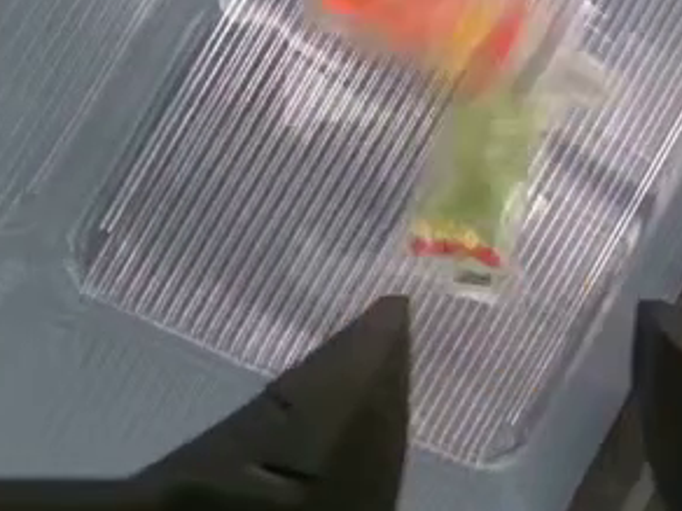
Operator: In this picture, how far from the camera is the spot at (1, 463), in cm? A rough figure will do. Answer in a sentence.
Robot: From where the picture was taken, the spot at (1, 463) is about 18 centimeters away.
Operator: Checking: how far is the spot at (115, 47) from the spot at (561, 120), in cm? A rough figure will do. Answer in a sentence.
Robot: The spot at (561, 120) lies at a distance from the spot at (115, 47) of about 11 centimeters.
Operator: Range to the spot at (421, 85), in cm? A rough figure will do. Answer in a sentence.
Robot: Relative to the camera, the spot at (421, 85) sits at a depth of 18 centimeters.
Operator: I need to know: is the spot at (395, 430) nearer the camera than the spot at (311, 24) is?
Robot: Yes.
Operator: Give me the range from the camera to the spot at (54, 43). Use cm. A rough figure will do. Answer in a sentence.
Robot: The spot at (54, 43) is at a depth of 17 centimeters.
